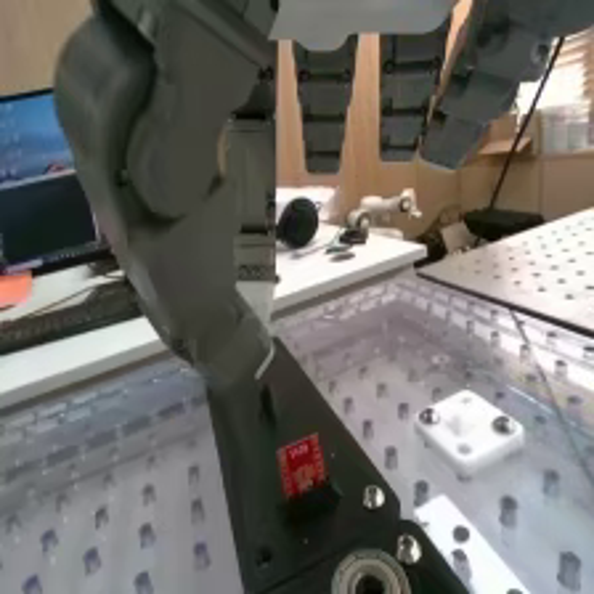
Teleop here, how wide is the small red board at [300, 465] so I can set the jaws? Answer: Around 19 millimetres, I'd say.
Distance, the small red board at [300, 465] to the black bar at [261, 531]? Answer: Looks like 27 millimetres.
Estimate the camera's range to the small red board at [300, 465]. Answer: Somewhere near 163 millimetres.
Depth to the black bar at [261, 531], please. Answer: About 156 millimetres.
